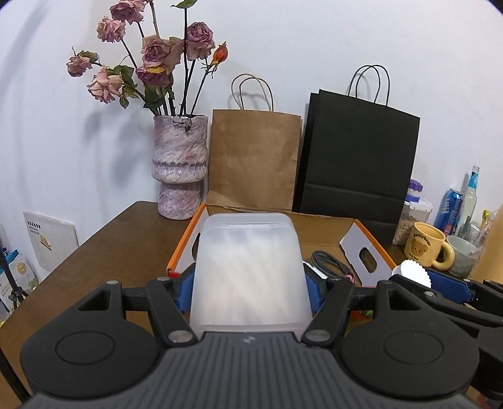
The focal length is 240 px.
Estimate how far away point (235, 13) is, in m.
0.439
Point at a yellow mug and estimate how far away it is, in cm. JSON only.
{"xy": [427, 242], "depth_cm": 41.9}
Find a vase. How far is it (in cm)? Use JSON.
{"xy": [180, 151], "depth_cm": 46.6}
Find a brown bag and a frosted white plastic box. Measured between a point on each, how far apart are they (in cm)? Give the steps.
Brown bag: pixel (254, 147), depth ≈ 51.3 cm
Frosted white plastic box: pixel (250, 286), depth ≈ 11.0 cm
Offset across the image ≈ 17.8 cm
Depth offset = 51.3 - 11.0 = 40.3 cm
Straight-line distance = √(offset across the image² + depth offset²) = √(17.8² + 40.3²) = 44.1 cm
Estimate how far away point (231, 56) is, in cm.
48.9
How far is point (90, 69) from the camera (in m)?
0.510
